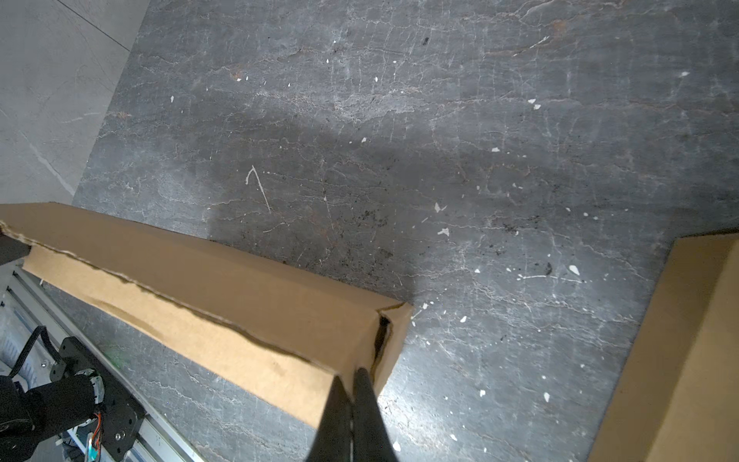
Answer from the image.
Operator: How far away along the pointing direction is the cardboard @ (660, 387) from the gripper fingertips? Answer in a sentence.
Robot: It's 4.8 centimetres.
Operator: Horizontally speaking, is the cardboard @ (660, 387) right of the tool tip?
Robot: Yes.
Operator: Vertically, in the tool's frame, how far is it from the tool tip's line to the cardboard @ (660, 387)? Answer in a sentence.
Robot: The cardboard @ (660, 387) is 7.8 centimetres down.
